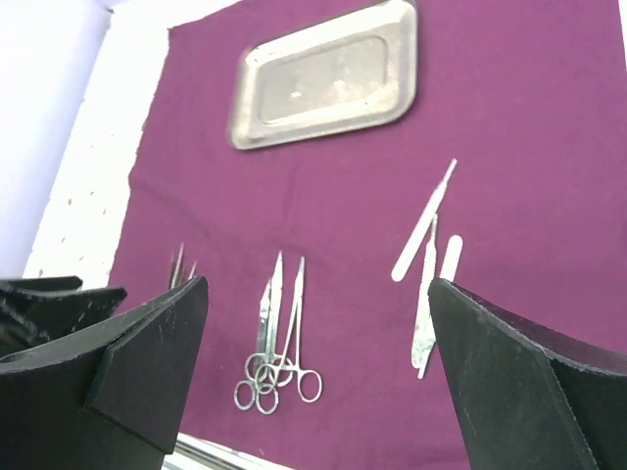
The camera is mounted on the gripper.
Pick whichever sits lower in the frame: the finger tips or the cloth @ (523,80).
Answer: The finger tips
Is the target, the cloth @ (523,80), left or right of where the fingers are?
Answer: Right
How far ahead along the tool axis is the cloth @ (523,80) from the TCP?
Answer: ~25.0 centimeters
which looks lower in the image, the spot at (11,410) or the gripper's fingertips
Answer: The spot at (11,410)
